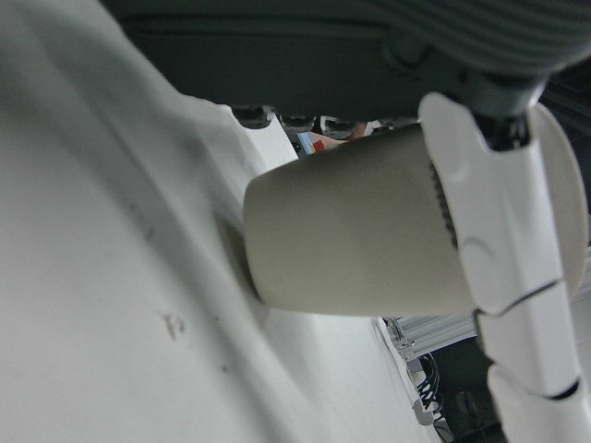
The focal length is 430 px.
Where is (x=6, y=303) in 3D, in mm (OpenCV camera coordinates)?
(-42, 12, 61)

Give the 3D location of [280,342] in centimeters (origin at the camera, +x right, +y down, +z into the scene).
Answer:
(-0.7, 4.9, 16.8)

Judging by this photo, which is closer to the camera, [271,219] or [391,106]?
[391,106]

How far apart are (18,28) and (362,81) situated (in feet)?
0.243

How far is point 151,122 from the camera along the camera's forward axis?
140mm

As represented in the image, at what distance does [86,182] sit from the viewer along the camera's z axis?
0.300 feet

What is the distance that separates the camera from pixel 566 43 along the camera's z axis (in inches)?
2.31

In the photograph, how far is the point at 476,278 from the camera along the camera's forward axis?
0.086m

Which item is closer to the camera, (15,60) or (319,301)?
(15,60)

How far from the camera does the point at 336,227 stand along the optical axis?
121 millimetres

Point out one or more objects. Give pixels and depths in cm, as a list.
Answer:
- beige cup (350, 240): 12.0 cm

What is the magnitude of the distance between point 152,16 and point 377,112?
0.050 m

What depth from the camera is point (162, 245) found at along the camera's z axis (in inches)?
4.37

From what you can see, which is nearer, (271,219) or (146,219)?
(146,219)

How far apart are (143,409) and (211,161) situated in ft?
0.404

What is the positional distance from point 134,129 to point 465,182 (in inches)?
3.66

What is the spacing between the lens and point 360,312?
0.136 metres

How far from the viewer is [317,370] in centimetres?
20.4
